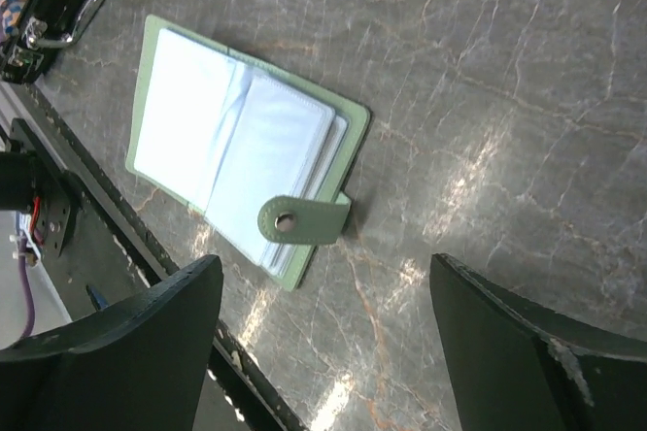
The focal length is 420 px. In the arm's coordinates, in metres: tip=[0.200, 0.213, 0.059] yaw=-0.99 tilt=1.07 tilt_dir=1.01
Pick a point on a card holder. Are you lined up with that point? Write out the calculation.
Card holder: pixel (301, 222)
Where the gripper would land if lowered straight down: (395, 254)
Error right in the image ≈ -0.028 m
Error up in the image ≈ 0.014 m
Image right, in the arm's axes = (cos(yaw), sin(yaw)) = (cos(-0.99), sin(-0.99)) = (0.549, -0.836)
Image up, in the arm's axes = (-sin(yaw), cos(yaw)) = (0.836, 0.549)
Move = error right × image right + error up × image up = -0.028 × (0.549, -0.836) + 0.014 × (0.836, 0.549) = (-0.004, 0.031) m
Goal = tip + move = (0.200, 0.213) + (-0.004, 0.031) = (0.196, 0.244) m
Length of the move = √((-0.004)² + 0.031²) = 0.031 m
Lined up (within 0.02 m)? 0.031 ≥ 0.02, so no
